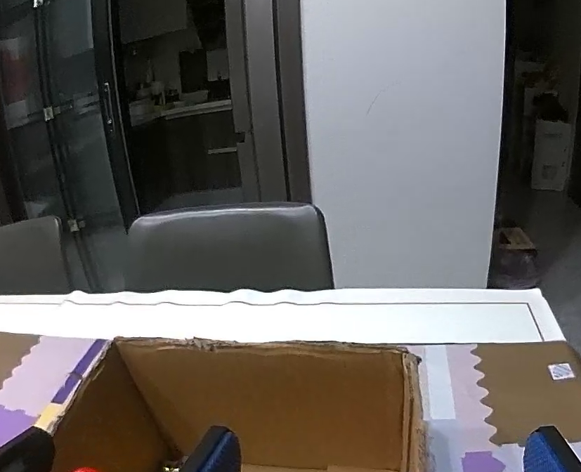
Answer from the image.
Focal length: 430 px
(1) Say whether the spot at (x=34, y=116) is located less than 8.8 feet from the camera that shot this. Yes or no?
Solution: Yes
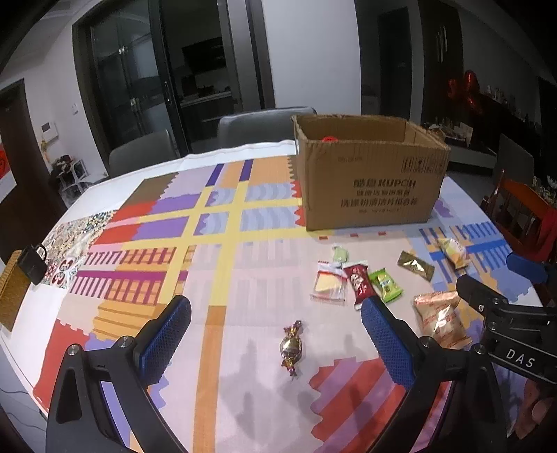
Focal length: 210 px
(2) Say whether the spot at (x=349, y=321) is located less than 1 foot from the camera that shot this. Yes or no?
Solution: Yes
